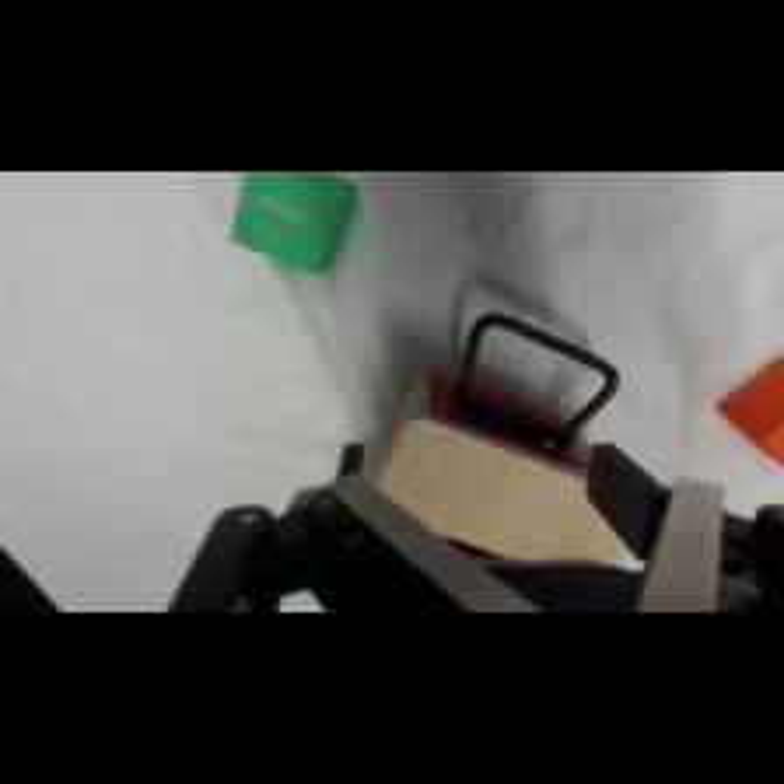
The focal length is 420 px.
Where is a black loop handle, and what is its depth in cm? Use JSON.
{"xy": [547, 435], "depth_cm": 27.0}
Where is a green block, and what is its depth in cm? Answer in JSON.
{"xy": [295, 218], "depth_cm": 24.7}
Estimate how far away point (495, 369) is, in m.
0.322
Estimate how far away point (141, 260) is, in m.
0.311
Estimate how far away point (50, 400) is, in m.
0.360
